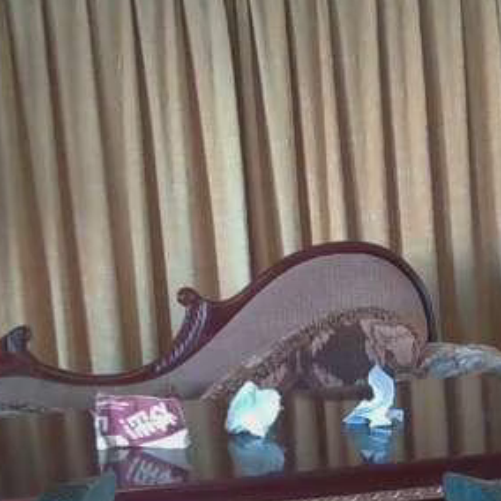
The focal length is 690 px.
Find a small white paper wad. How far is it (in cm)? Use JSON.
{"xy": [253, 410], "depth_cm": 84.0}
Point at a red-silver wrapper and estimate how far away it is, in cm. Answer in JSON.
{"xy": [127, 420], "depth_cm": 82.1}
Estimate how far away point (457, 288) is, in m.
2.89
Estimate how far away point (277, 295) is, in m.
2.28
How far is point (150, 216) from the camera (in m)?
2.79
